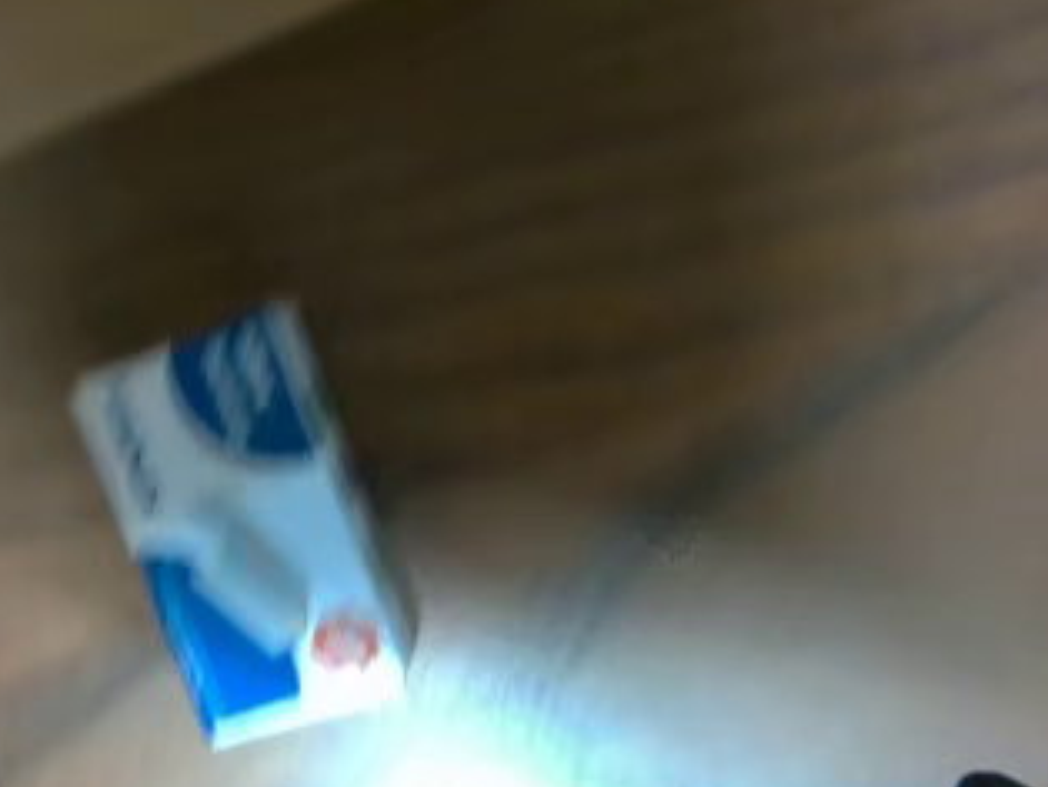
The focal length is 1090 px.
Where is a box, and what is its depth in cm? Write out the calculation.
Location: (201, 418)
Edges: (178, 343), (317, 718)
Span in pixels = √((317 − 178)² + (718 − 343)²) = 400 px
Real span ≈ 5.3 cm
Distance = focal length × real span / span in pixels = 1090 × 5.3 / 400 = 14.4 cm
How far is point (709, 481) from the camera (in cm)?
15.2
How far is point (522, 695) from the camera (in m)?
0.157
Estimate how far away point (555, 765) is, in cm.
15.8
